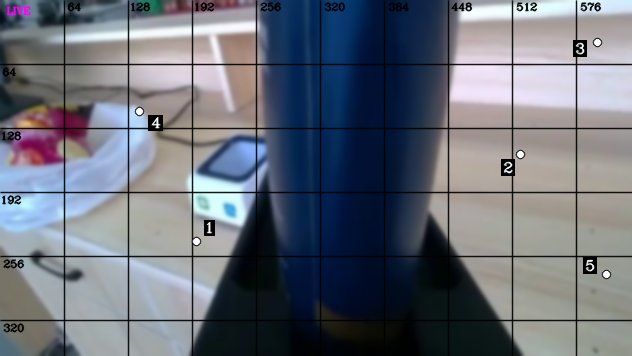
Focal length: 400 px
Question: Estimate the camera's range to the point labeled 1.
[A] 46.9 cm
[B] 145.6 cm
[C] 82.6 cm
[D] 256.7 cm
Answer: [A]

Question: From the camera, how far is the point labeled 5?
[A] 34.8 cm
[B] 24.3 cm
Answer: [A]

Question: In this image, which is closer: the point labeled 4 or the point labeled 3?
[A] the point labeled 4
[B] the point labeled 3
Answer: [B]

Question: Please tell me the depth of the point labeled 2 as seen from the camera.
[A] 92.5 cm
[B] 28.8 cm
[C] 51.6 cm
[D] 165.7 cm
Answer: [C]

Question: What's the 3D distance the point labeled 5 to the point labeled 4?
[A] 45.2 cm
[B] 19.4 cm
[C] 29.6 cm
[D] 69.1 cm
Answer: [D]

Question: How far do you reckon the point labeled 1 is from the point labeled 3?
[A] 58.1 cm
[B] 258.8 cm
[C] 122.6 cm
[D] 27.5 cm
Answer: [A]

